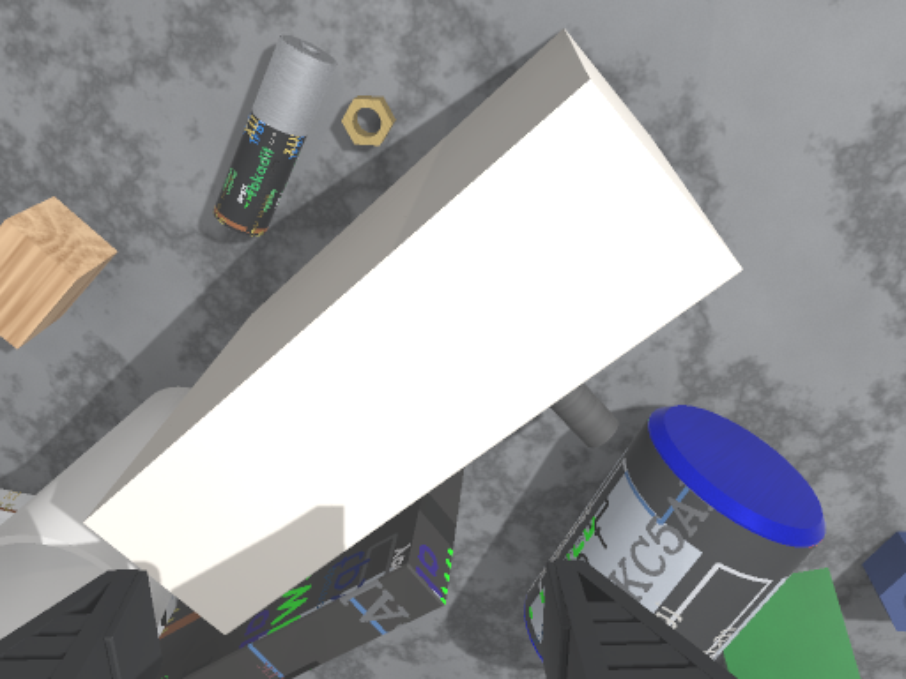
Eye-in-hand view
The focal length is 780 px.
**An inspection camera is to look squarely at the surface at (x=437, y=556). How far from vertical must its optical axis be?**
roughly 90 degrees

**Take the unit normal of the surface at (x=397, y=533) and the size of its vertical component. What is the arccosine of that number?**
roughly 90 degrees

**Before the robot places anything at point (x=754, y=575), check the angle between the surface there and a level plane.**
roughly 15 degrees

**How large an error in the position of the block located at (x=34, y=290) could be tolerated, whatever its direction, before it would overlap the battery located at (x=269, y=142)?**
roughly 5.3 cm

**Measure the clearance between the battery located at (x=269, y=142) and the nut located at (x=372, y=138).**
roughly 0.9 cm

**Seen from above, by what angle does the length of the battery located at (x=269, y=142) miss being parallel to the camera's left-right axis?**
roughly 63 degrees

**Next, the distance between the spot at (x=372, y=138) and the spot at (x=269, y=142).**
roughly 3.6 cm

